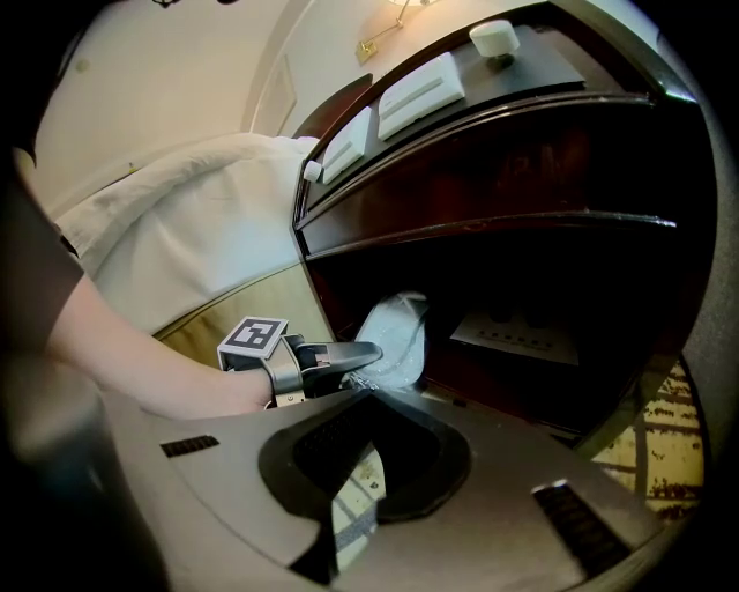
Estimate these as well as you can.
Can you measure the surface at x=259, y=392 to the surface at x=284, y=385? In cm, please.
2.5 cm
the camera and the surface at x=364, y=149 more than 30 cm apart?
no
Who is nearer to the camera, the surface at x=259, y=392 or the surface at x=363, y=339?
the surface at x=259, y=392
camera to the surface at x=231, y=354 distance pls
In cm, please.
15.0 cm
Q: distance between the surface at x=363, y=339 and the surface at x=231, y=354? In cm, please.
18.1 cm
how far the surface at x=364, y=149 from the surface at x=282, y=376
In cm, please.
24.9 cm
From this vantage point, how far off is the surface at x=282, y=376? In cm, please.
14.5 cm
